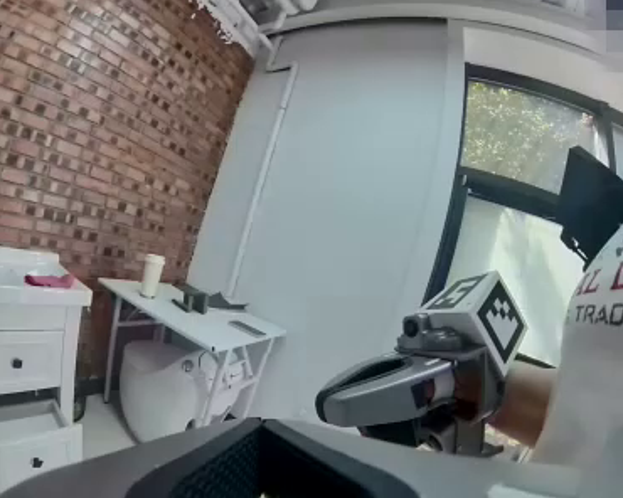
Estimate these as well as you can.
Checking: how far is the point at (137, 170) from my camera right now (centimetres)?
132.0 cm
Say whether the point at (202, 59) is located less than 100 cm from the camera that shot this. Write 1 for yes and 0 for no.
0
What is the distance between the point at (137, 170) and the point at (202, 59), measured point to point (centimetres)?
103.0 cm
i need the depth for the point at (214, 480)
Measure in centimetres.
5.4 cm
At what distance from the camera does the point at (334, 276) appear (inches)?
58.5 in
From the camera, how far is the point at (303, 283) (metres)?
1.528 m
